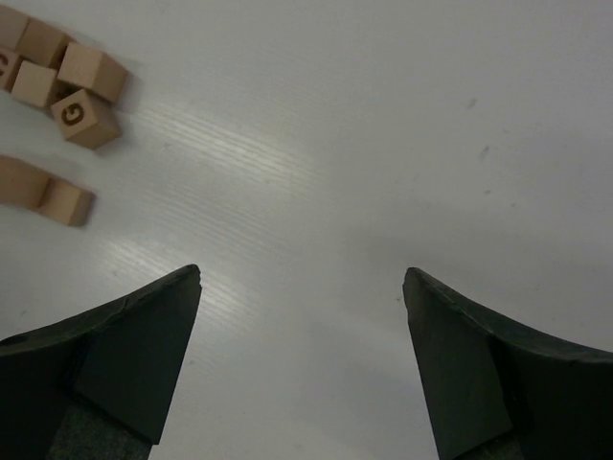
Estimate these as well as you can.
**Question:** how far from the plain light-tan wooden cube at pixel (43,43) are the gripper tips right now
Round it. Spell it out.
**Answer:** Twenty-eight centimetres.

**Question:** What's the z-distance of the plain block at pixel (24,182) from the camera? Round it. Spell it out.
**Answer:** Twenty-seven centimetres.

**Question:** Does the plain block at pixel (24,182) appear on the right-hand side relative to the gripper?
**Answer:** No.

